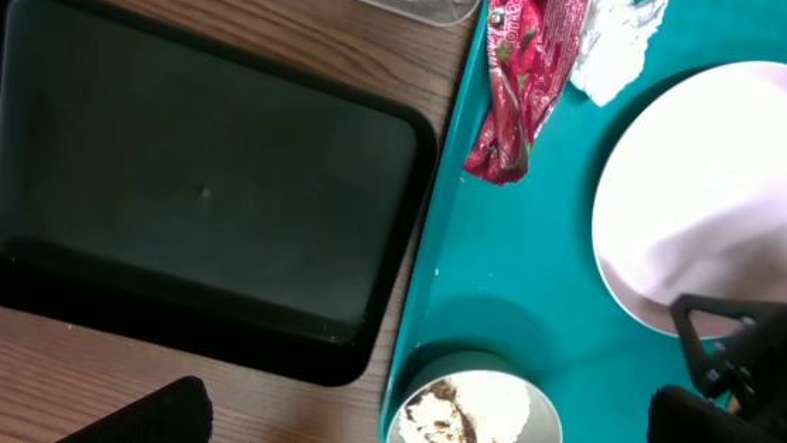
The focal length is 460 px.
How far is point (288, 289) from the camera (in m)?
0.32
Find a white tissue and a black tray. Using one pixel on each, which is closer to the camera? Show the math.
White tissue: at (620, 24), depth: about 25.1 cm
Black tray: at (205, 181), depth: about 29.6 cm
Comparison: 25.1 < 29.6
Answer: white tissue
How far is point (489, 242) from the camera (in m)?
0.32
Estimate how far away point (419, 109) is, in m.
0.29
